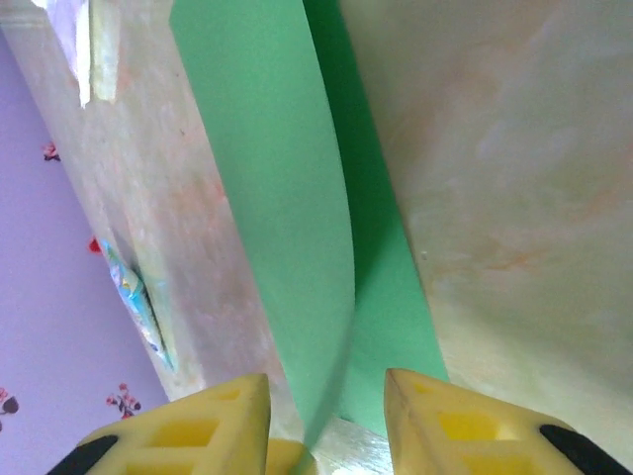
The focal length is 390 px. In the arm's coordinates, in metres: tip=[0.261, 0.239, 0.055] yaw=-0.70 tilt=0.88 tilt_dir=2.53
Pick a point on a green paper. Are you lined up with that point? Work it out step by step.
Green paper: at (247, 49)
Spot straight below the gripper: (433, 312)
Gap right in the image ≈ -0.084 m
Gap up in the image ≈ 0.070 m
Image right, in the arm's axes = (cos(yaw), sin(yaw)) = (cos(-0.70), sin(-0.70)) = (0.765, -0.644)
Image up, in the arm's axes = (-sin(yaw), cos(yaw)) = (0.644, 0.765)
Move = gap right × image right + gap up × image up = -0.084 × (0.765, -0.644) + 0.070 × (0.644, 0.765) = (-0.019, 0.108) m
New position = tip + move = (0.261, 0.239) + (-0.019, 0.108) = (0.242, 0.347) m
Distance to move = √((-0.019)² + 0.108²) = 0.110 m
Lined up (within 0.02 m)? 0.110 ≥ 0.02, so no
